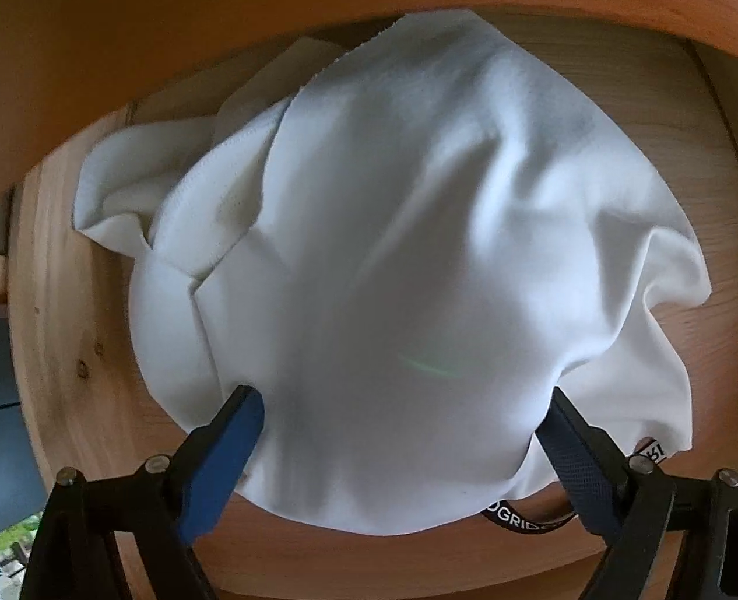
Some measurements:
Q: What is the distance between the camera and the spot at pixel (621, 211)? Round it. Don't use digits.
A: ten centimetres
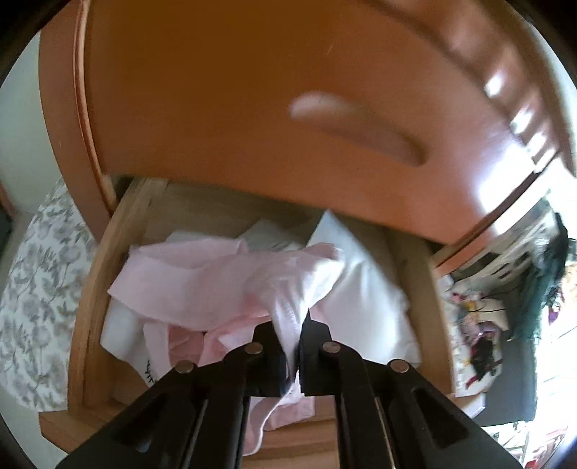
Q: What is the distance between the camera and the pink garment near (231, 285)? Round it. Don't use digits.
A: fifteen centimetres
